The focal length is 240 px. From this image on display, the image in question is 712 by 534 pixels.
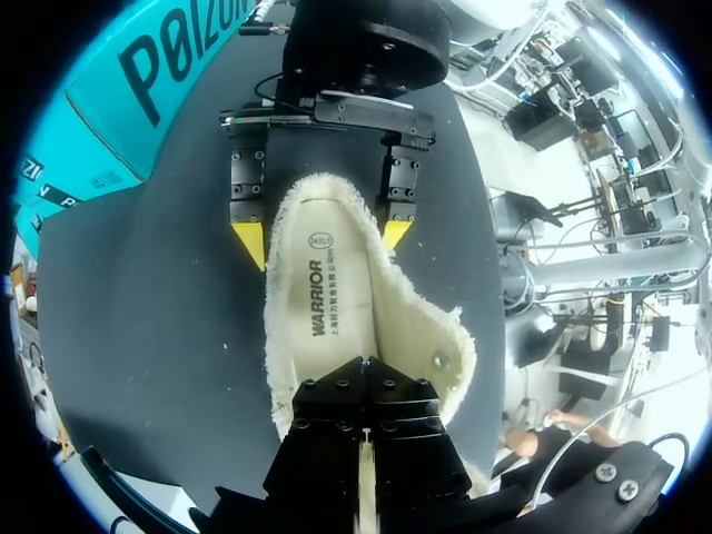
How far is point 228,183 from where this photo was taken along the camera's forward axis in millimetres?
162

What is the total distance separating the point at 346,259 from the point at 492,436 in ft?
0.960

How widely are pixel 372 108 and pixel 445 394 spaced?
0.520 ft

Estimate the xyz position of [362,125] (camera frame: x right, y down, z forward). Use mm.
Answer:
(-4, -85, 112)

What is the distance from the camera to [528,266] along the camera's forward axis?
2.787ft

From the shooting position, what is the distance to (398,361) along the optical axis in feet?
0.487

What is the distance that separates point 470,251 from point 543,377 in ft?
6.183

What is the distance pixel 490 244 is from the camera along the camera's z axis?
9.45 inches

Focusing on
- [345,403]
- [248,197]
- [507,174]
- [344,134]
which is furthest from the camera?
[507,174]

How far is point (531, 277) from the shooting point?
2.523 feet

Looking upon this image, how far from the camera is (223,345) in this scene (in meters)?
0.152

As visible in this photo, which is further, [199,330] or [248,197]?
[199,330]

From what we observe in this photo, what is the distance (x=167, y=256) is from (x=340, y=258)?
14.9 centimetres

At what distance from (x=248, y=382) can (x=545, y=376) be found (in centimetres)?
206.2

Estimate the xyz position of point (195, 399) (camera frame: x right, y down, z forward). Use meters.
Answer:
(-0.146, 0.103, 0.137)

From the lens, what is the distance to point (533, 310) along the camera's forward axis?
88.2 cm

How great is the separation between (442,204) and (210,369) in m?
0.261

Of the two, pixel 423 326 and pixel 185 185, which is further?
pixel 185 185

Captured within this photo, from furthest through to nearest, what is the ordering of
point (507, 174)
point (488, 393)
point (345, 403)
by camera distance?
point (507, 174), point (488, 393), point (345, 403)

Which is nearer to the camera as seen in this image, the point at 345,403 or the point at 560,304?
the point at 345,403

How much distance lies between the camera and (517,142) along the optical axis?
146.8cm

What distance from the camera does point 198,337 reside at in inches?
5.72

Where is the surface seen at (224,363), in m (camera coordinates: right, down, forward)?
(-0.114, 0.068, 0.150)
